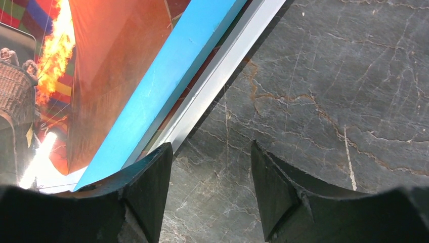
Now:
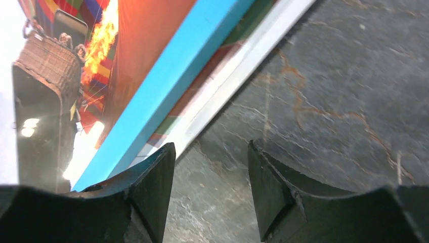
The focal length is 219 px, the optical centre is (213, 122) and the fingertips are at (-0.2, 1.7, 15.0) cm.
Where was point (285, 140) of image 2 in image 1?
[246, 128]
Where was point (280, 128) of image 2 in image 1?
[239, 116]
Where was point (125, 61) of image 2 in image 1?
[88, 75]
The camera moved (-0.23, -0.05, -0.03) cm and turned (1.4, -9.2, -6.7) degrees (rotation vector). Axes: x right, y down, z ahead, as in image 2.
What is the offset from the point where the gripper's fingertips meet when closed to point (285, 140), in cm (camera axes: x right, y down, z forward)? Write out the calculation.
Match in image 1: (246, 128)
Lens distortion: small
Corrected for the turn = (246, 128) rotated by (-1.4, 9.2, 6.7) degrees = (282, 140)
Disparity in x = 282 - 285 = -3 px, too small to triangulate
Depth ≈ 14.6 cm
Right of the camera = (x - centre x) * depth / focal length = (285 - 213) * 14.6 / 219 = 4.8 cm
Down from the camera = (y - centre y) * depth / focal length = (140 - 122) * 14.6 / 219 = 1.2 cm
From the fingertips = (right, down, depth) - fingertips = (4.8, 1.2, 14.6) - (-0.2, 1.7, 15.0) = (5.0, -0.5, -0.4) cm
Between the fingers? maybe
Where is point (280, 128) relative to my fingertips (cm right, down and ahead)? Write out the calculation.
Match in image 1: (239, 116)
Lens distortion: small
Corrected for the turn = (239, 116) rotated by (-1.4, 9.2, 6.7) degrees = (276, 127)
Disparity in x = 276 - 280 = -4 px, too small to triangulate
Depth ≈ 14.6 cm
Right of the camera = (x - centre x) * depth / focal length = (280 - 213) * 14.6 / 219 = 4.5 cm
Down from the camera = (y - centre y) * depth / focal length = (128 - 122) * 14.6 / 219 = 0.4 cm
From the fingertips = (right, down, depth) - fingertips = (4.5, 0.4, 14.6) - (-0.2, 1.7, 15.0) = (4.7, -1.3, -0.4) cm
Between the fingers? maybe
